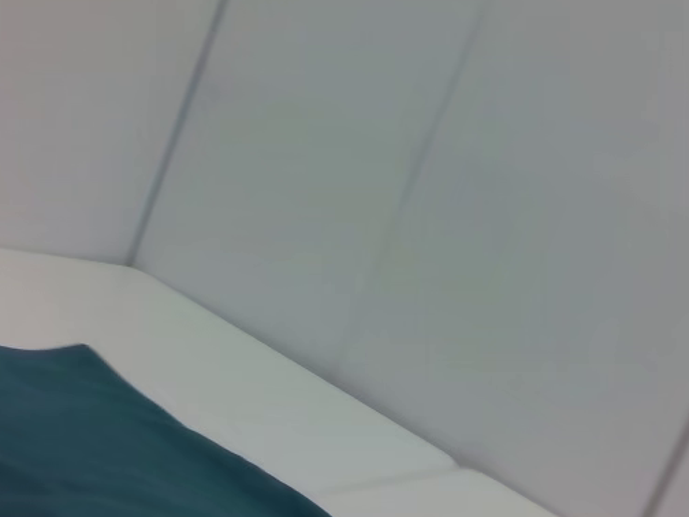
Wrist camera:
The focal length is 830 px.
<question>Does the point at (364, 56) lie beyond 50 centimeters of the camera?</question>
<answer>yes</answer>
<question>From this vantage point, how far off is the point at (435, 353)? Tell me briefly.</question>
<answer>The camera is 94.9 centimeters from the point at (435, 353).</answer>
<question>Need depth of the point at (168, 406) from the camera. Tell me briefly.</question>
<answer>The depth is 71.9 centimeters.</answer>
